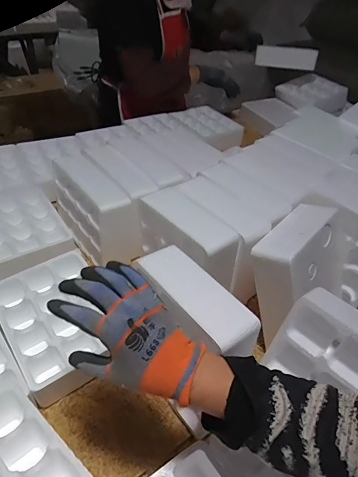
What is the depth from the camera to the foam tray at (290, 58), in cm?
139.0
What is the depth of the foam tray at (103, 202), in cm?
78.9
